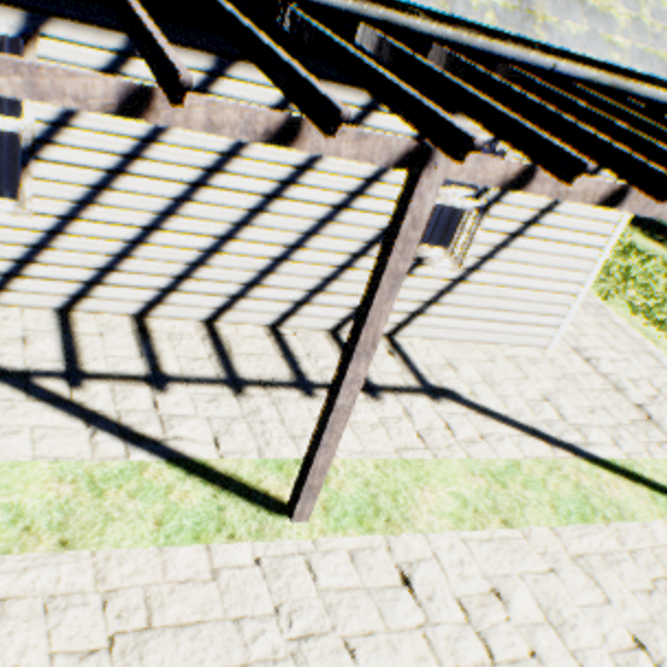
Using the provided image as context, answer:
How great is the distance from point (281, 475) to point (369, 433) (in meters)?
1.32

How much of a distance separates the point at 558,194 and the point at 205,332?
14.0 ft

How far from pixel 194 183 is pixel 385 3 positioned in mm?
2316

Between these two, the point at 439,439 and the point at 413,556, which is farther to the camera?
the point at 439,439

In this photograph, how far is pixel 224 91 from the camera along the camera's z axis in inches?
275

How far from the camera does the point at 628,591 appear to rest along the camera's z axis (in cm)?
621

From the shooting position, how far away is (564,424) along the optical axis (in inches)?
339

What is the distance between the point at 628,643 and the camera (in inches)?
221

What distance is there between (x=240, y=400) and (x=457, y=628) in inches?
121

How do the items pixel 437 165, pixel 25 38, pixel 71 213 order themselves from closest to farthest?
pixel 437 165
pixel 25 38
pixel 71 213

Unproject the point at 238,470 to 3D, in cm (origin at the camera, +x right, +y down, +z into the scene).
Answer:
(-85, 123, 604)

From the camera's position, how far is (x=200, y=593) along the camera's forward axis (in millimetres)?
4716

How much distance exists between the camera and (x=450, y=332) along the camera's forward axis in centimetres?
961

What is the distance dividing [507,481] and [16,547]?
15.6ft

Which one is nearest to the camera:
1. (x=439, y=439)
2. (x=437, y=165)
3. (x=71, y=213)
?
(x=437, y=165)

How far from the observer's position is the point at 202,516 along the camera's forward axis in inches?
213

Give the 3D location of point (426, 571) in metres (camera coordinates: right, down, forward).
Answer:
(0.78, 1.99, 5.63)

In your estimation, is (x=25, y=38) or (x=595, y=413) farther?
(x=595, y=413)

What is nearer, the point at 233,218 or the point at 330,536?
the point at 330,536

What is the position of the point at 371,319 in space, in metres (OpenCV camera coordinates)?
(0.24, -0.06, 4.83)

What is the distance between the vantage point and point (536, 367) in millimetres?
9787

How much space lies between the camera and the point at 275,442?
6.56 m

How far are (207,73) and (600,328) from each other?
7.69 metres
